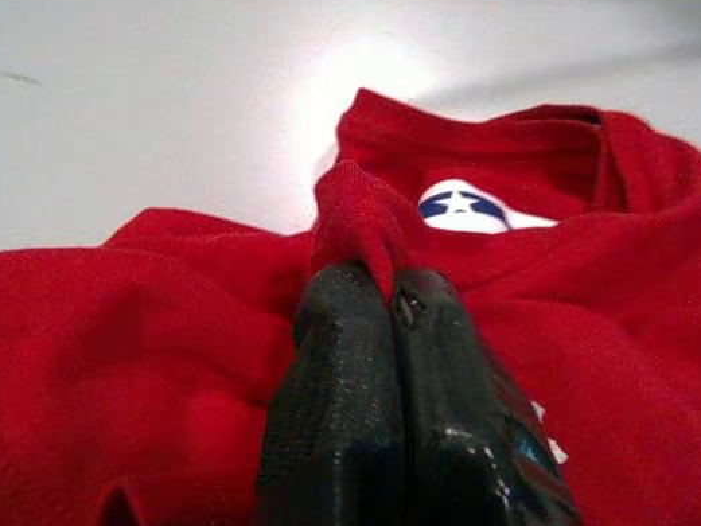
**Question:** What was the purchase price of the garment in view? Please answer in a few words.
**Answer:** The photo cannot tell.

**Question:** How far into the scene is the spot at pixel (249, 272), counting from the camera? A rough figure will do.
**Answer:** 128 mm.

**Question:** What's the z-distance of the red cloth located at (359, 215) from the camera? A rough figure will do.
**Answer:** Around 93 mm.

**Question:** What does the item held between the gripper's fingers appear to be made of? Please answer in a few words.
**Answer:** Soft woven or knitted fabric.

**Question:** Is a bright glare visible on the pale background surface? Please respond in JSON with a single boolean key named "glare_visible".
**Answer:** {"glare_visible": true}

